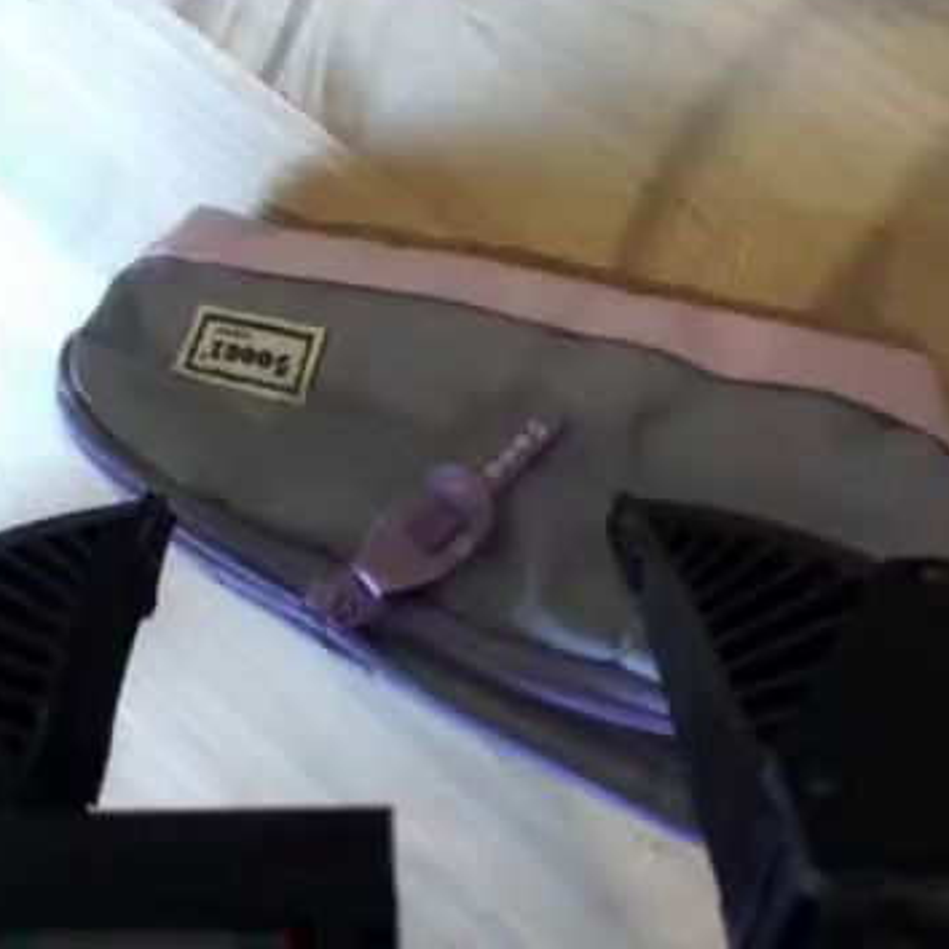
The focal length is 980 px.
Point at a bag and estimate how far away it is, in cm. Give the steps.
Position in the image: (692, 451)
Opposite edges: (397, 676), (600, 289)
Apparent size = √((600 − 397)² + (676 − 289)²) = 437 px
Physical size ≈ 10.3 cm
Depth = focal length × physical size ÷ apparent size = 980 × 10.3 ÷ 437 = 23.1 cm
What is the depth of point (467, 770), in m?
0.337
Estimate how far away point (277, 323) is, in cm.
25.0
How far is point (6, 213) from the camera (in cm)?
35.1
